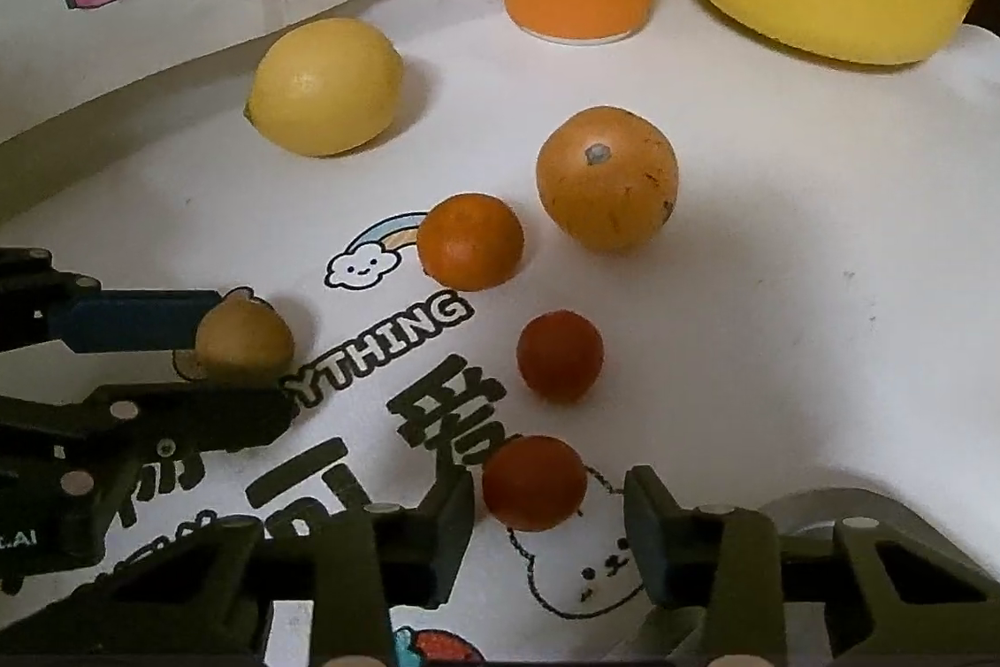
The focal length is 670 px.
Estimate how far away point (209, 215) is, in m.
0.234
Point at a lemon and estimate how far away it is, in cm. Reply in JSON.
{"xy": [327, 87], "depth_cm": 22.3}
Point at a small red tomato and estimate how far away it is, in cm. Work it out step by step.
Position in the image: (533, 478)
Opposite edges: (534, 436), (534, 531)
Apparent size = 531 - 436 = 95 px
True size ≈ 2.3 cm
Depth = focal length · true size / apparent size = 670 · 2.3 / 95 = 16.2 cm
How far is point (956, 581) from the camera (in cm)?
6.8
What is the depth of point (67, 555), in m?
0.090
